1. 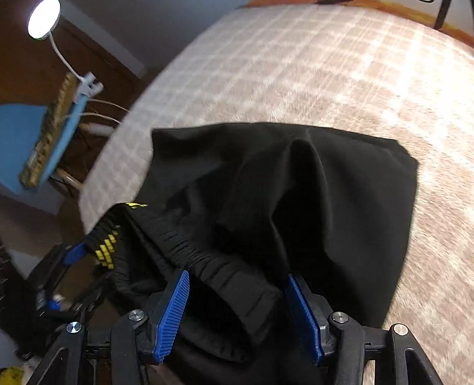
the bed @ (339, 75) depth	18.2 centimeters
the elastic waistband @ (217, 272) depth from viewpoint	12.3 centimeters
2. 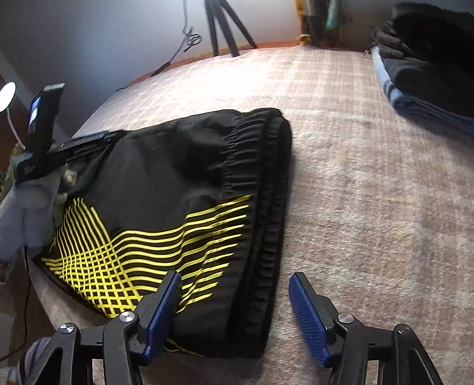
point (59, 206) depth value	21.6 centimeters
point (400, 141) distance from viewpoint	15.1 centimeters
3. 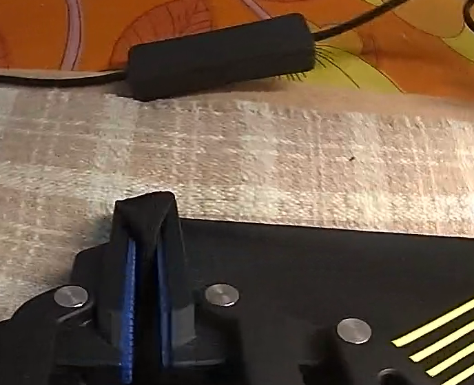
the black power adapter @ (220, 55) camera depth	17.3 centimeters
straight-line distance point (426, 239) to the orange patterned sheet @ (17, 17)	22.3 centimeters
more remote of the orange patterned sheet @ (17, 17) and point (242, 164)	the orange patterned sheet @ (17, 17)
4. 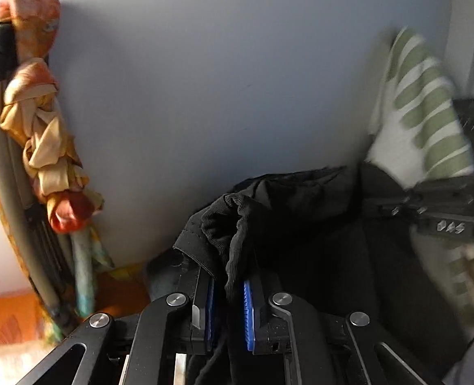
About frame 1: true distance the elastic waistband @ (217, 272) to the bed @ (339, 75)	21.0 centimeters
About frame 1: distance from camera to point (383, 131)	14.3 centimeters
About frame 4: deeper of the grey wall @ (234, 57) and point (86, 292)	the grey wall @ (234, 57)
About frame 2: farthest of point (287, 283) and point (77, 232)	point (77, 232)
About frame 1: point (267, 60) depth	23.7 centimeters
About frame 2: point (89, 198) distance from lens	21.1 centimeters
